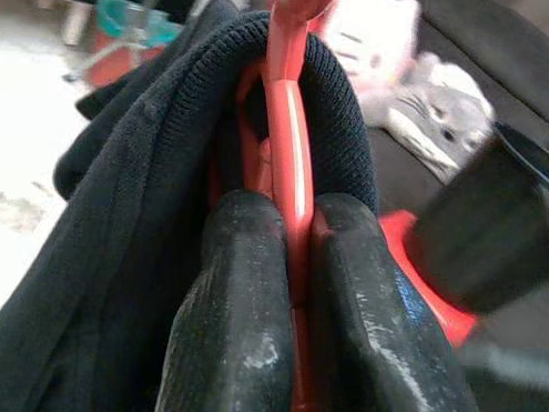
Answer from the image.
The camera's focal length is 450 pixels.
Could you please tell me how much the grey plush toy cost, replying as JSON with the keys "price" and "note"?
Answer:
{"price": null, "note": "I'm sorry, but the price can't be told from this photo."}
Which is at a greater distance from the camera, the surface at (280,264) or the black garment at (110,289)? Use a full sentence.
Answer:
Comparing the black garment at (110,289) and the surface at (280,264), the more distant object is the black garment at (110,289).
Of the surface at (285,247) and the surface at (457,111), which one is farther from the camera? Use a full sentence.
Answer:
Comparing how far the surface at (457,111) and the surface at (285,247) are from the camera, the farther is the surface at (457,111).
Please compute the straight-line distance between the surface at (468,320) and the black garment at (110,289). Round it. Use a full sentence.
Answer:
Going straight from the surface at (468,320) to the black garment at (110,289) covers 0.93 m.
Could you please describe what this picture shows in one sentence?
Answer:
Two dark gripper fingers are at a red hanger with a dark knit garment draped around it, with plush toys on a dark grey surface and a dark container in the background.
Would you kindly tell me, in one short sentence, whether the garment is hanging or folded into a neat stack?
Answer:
It is hanging, draped loosely rather than folded in a stack.
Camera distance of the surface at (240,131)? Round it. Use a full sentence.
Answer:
Seen from the camera, the surface at (240,131) lies at a depth of 0.11 m.
